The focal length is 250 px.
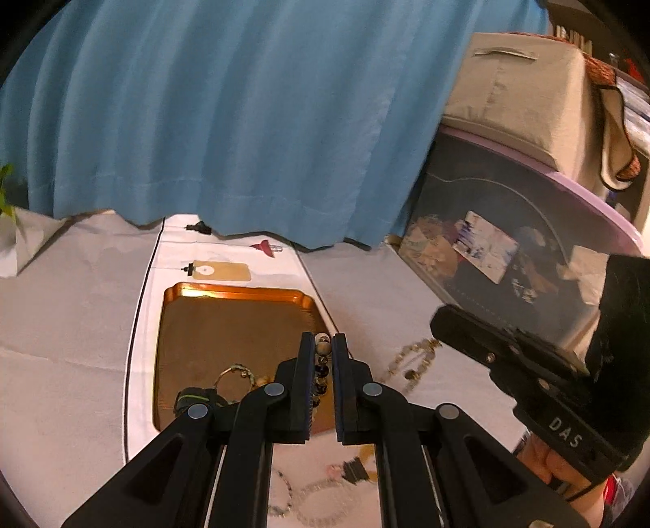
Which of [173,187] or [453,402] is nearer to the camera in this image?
[453,402]

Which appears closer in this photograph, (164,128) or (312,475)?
(312,475)

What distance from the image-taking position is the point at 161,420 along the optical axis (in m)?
0.20

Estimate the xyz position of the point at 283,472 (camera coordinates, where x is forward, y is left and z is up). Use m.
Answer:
(0.204, 0.042, -0.210)

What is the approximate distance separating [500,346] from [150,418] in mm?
321

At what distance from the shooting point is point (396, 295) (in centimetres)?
58.4

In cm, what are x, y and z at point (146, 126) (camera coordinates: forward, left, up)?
(32.9, 34.3, 28.9)

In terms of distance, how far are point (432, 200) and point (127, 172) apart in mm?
786

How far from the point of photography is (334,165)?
48.7 centimetres

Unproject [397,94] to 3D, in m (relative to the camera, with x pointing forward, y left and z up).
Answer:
(0.464, -0.179, 0.434)

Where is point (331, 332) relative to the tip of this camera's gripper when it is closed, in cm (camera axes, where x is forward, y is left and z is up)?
(28.3, -1.4, -6.1)

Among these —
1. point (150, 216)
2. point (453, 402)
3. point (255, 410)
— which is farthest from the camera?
point (150, 216)

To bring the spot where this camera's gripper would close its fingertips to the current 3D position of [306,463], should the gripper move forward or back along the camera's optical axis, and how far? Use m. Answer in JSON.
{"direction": "forward", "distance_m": 0.090}

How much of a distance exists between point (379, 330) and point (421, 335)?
10.2 centimetres

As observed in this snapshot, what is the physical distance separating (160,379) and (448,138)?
82.2 centimetres

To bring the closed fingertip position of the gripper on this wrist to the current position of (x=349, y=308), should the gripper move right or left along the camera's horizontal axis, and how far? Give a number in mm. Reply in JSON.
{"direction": "right", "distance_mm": 52}

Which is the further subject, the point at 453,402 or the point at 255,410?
the point at 453,402

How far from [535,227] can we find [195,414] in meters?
0.60

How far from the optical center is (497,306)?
1.572 feet

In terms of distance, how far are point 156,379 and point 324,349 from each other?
25.0 centimetres

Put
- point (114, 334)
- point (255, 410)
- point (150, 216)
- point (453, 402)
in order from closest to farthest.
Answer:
point (255, 410)
point (114, 334)
point (453, 402)
point (150, 216)

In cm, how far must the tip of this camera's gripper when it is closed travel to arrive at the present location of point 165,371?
24.5

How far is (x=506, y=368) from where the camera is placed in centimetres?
9.5

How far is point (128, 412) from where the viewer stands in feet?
0.60

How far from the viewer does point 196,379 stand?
0.861ft

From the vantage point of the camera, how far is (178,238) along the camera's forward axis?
19.24 inches

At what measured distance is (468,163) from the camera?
51.8cm
